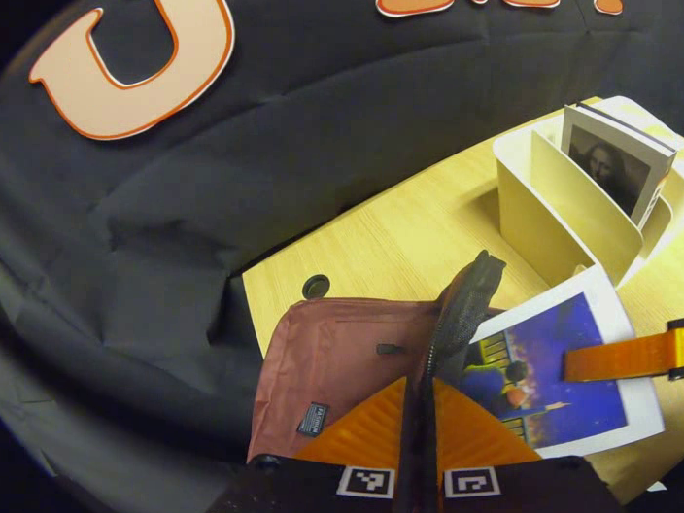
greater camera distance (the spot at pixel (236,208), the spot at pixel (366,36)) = The spot at pixel (236,208)
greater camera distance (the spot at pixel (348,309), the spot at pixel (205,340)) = The spot at pixel (205,340)
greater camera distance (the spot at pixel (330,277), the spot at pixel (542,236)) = The spot at pixel (330,277)
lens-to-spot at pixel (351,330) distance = 39.3 centimetres
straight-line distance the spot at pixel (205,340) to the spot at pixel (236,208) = 26.9 centimetres
